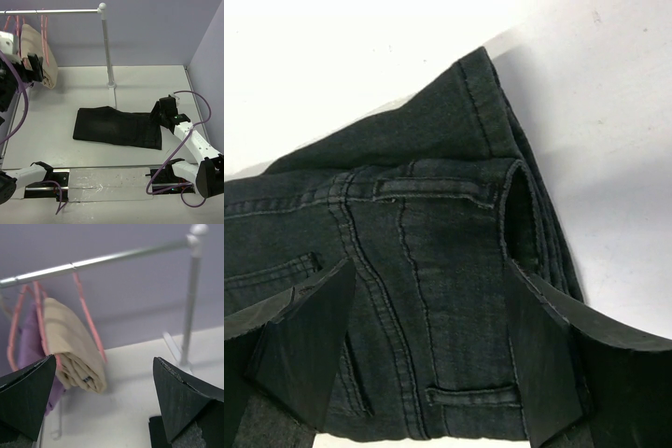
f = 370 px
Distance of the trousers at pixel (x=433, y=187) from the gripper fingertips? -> 4.5 cm
